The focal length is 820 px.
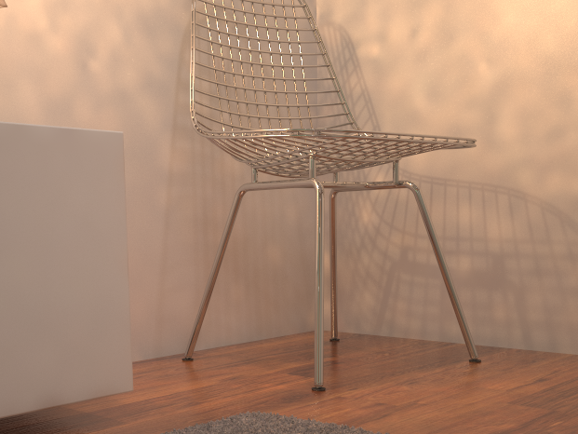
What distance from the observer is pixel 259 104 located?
195cm

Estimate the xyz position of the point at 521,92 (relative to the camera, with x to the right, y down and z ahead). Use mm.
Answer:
(523, -274, 1941)

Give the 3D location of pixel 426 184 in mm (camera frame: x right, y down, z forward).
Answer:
(341, -76, 2096)

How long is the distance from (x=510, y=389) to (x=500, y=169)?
0.66 metres

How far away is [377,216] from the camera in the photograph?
2191mm

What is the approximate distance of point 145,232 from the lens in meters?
1.84

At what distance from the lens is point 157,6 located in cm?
189

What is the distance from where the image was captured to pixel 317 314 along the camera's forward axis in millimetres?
1513

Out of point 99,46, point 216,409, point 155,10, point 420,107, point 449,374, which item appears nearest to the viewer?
point 216,409

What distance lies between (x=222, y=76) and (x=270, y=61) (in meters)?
0.18

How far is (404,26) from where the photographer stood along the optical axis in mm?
2143

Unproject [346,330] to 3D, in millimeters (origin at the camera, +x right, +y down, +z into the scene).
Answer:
(159, 311, 2254)

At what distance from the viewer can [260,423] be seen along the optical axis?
45.4 inches

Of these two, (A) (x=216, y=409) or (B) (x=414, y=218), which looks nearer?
(A) (x=216, y=409)

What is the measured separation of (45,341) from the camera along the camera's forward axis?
44.0 inches

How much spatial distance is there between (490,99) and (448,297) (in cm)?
48

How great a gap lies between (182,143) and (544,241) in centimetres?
85

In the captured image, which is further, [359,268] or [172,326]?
[359,268]

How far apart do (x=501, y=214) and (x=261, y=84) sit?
678 millimetres

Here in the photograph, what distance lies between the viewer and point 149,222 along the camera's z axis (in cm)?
185

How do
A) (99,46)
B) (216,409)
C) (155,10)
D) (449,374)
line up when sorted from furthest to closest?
1. (155,10)
2. (99,46)
3. (449,374)
4. (216,409)

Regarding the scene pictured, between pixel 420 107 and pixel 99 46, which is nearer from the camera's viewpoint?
pixel 99 46

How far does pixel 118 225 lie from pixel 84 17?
0.68m
